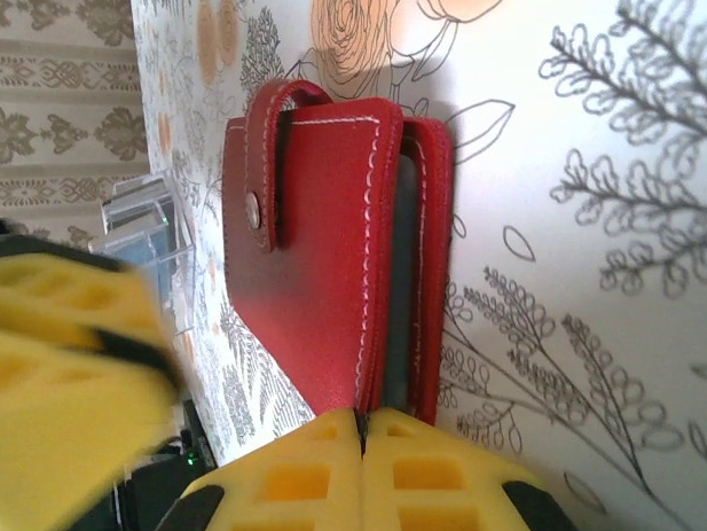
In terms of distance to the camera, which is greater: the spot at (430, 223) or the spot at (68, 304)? spot at (68, 304)
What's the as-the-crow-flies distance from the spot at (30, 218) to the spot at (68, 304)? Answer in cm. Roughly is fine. 58
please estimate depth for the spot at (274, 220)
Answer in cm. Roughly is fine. 11
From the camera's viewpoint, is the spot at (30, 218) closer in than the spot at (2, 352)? no
